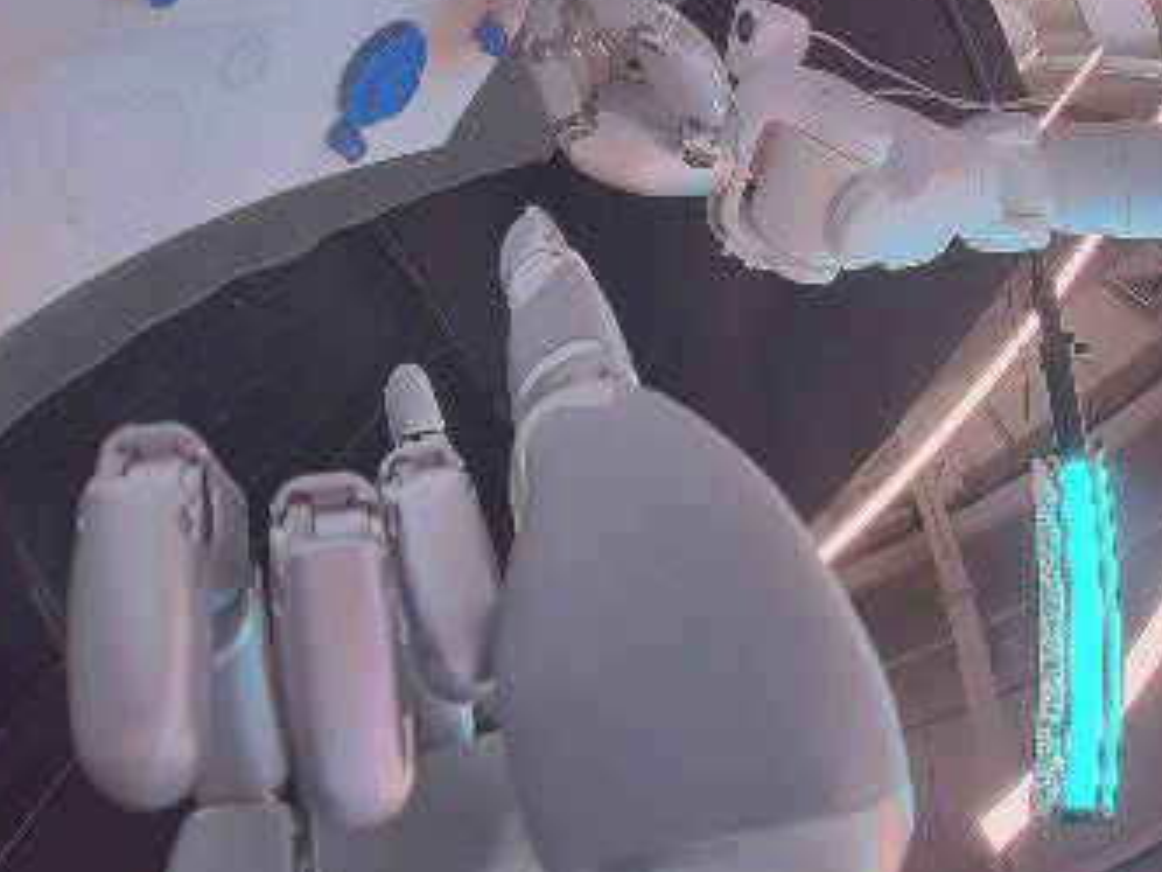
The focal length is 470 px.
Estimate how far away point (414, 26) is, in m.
0.23
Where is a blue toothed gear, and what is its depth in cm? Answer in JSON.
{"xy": [379, 78], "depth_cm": 23.1}
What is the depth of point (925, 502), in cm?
225.6
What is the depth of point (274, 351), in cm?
69.5
